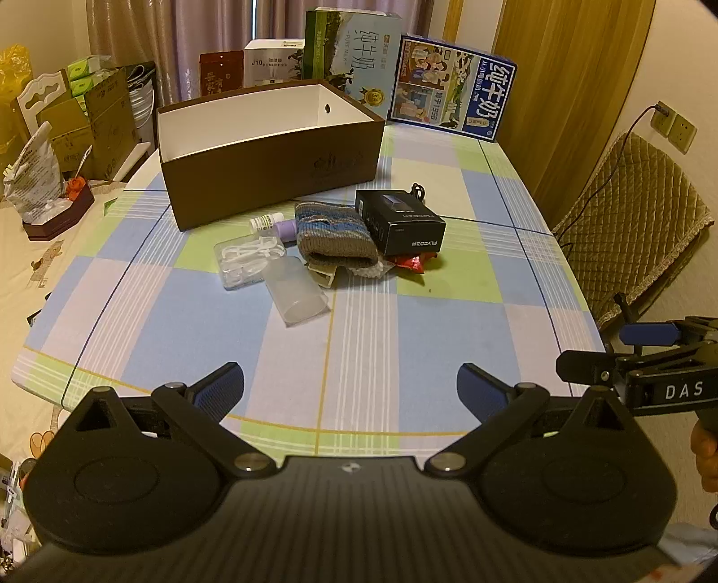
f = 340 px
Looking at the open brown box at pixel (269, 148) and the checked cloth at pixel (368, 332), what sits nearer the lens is the checked cloth.
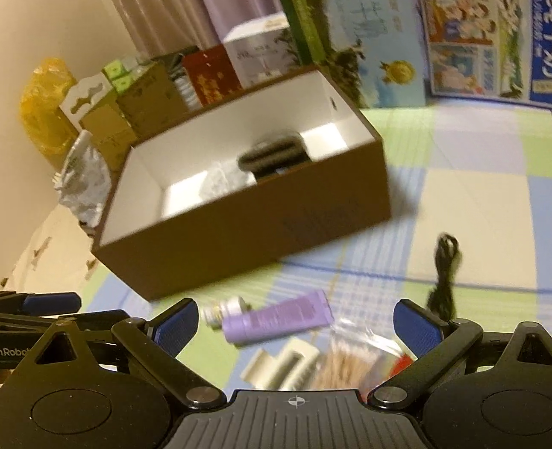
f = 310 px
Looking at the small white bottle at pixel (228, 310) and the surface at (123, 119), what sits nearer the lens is the small white bottle at pixel (228, 310).
